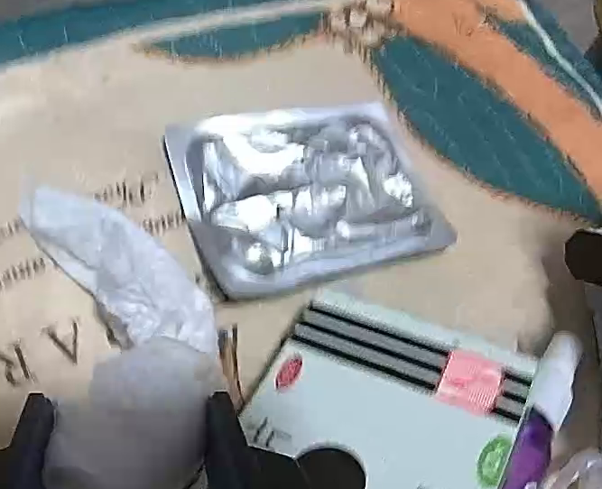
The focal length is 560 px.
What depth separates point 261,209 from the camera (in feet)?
0.609

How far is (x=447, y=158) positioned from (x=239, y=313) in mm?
118

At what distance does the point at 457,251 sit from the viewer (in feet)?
0.699

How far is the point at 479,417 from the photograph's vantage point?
13.5 cm

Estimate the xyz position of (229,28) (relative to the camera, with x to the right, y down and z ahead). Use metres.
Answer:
(-0.026, -0.093, 0.227)

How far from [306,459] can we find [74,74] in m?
0.159

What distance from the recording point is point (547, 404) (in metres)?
0.161

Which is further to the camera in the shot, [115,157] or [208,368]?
[115,157]

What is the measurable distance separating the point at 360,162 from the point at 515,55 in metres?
0.145

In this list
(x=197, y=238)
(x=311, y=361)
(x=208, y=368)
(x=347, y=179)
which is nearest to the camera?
(x=208, y=368)

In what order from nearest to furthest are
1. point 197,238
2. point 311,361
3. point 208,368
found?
point 208,368, point 311,361, point 197,238

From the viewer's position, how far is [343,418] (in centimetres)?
13.9

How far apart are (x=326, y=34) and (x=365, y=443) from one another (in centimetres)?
18.1

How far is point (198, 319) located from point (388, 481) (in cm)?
6.4

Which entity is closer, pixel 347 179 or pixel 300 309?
pixel 300 309

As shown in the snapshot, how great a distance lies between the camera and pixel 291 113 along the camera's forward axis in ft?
0.707

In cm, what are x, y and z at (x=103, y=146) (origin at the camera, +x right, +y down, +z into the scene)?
(-6.8, -3.5, 18.4)

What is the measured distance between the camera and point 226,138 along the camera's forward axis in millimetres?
198

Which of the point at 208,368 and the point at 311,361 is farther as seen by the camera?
the point at 311,361

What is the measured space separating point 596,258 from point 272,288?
12.7 cm

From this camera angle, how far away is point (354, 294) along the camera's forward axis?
7.52 inches

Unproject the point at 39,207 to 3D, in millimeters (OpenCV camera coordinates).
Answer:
(-82, -12, 161)

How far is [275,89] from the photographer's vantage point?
0.220m
